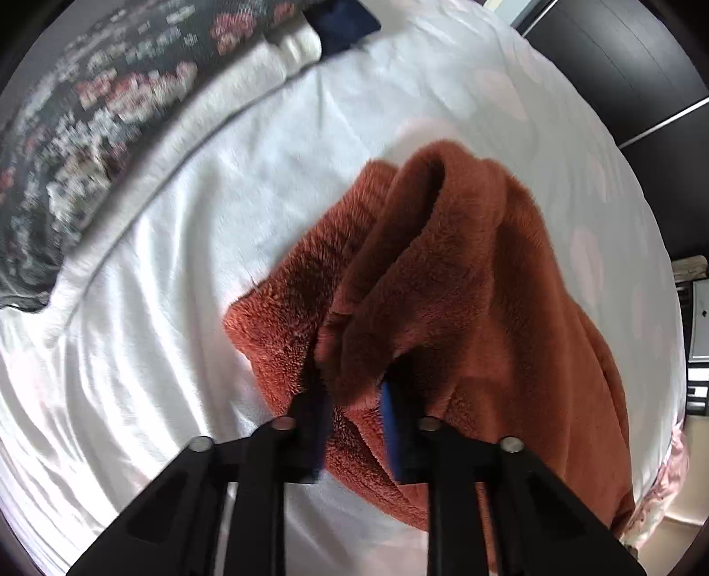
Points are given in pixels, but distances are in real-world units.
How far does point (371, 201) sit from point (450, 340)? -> about 7.0 cm
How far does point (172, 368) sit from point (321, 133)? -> about 15.8 cm
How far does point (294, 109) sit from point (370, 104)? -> about 5.1 cm
